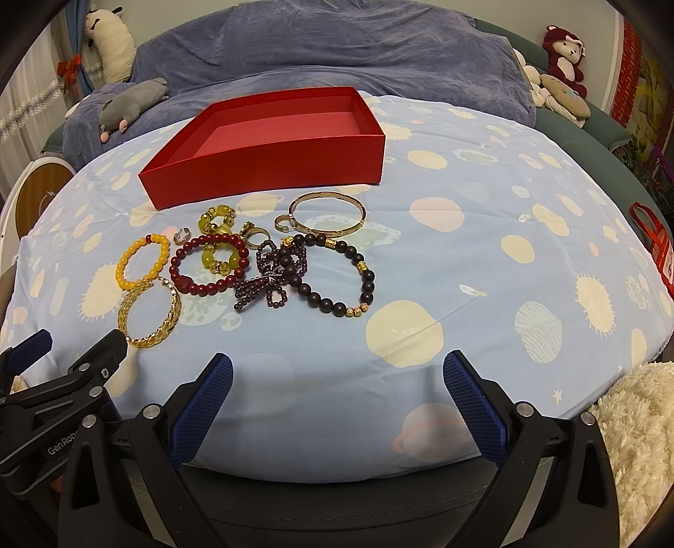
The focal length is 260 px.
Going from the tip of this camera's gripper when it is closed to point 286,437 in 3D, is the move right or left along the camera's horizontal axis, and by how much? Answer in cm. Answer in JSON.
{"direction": "left", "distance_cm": 2.7}

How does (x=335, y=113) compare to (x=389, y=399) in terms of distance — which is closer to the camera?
(x=389, y=399)

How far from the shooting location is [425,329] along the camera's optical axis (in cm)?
14.5

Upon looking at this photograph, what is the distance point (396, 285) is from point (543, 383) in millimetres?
121

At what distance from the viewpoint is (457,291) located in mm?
161

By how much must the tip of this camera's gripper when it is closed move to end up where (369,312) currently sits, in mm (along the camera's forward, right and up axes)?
(24, 17, 19)

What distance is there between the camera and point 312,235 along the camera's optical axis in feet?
0.597

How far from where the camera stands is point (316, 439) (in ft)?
0.368

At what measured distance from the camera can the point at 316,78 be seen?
746 millimetres

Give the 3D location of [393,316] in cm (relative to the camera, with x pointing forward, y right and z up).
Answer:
(15.1, 3.2, -1.9)

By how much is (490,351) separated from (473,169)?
0.739 feet

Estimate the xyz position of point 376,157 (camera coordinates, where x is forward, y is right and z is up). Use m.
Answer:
(0.206, 0.033, 0.110)

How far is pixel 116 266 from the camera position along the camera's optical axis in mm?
180

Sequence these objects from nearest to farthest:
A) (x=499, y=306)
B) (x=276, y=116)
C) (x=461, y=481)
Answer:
1. (x=461, y=481)
2. (x=499, y=306)
3. (x=276, y=116)

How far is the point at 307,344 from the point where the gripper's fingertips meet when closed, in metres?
0.023

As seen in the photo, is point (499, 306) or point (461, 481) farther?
point (499, 306)

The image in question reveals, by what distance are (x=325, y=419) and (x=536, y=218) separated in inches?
10.63

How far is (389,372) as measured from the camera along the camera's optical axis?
5.19 inches

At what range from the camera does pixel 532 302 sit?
15.3cm

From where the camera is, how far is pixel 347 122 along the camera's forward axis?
1.088 ft

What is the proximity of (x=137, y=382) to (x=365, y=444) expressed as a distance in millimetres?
145

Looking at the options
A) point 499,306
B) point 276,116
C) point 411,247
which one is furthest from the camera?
point 276,116

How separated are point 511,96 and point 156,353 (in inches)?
57.19

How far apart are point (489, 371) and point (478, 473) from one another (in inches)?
2.38

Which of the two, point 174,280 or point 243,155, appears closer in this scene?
point 174,280

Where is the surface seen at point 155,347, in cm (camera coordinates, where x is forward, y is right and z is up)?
(13.8, -12.1, -4.2)

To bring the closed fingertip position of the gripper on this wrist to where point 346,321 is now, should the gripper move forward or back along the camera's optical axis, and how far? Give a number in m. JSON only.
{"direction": "forward", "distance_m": 0.022}
